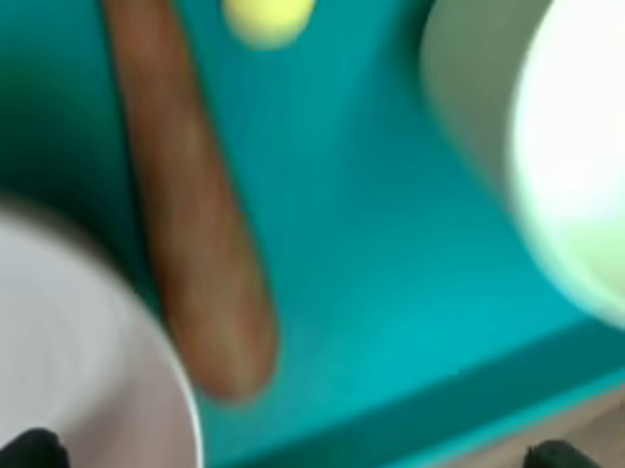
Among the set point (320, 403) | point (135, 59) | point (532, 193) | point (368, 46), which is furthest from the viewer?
point (320, 403)

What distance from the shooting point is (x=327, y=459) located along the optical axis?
0.757ft

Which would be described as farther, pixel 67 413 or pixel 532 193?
pixel 67 413

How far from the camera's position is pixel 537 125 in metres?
0.127

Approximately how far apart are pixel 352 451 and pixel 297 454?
16 mm

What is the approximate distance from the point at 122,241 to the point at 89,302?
1.9 centimetres

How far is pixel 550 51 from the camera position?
12.3 cm

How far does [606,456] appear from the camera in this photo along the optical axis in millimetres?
259

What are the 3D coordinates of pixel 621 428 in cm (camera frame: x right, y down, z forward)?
(9.4, 5.9, 25.6)

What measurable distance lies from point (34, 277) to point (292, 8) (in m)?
0.088

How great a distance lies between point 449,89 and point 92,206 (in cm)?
9.2

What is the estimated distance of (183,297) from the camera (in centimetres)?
19.1

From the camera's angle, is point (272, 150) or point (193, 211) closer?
point (193, 211)

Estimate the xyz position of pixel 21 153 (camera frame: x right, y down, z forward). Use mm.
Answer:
(-70, -20, 197)

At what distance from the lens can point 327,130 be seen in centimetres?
20.8

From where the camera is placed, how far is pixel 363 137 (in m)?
0.210

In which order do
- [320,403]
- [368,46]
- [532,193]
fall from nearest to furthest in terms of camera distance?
[532,193]
[368,46]
[320,403]

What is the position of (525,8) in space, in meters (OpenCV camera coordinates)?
(0.034, -0.036, 0.129)

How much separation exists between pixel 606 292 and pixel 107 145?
0.399ft

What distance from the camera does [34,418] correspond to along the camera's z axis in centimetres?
21.4

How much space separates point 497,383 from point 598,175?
10.8cm

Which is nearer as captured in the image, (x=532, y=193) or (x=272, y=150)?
(x=532, y=193)

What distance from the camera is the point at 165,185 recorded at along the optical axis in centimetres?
18.6
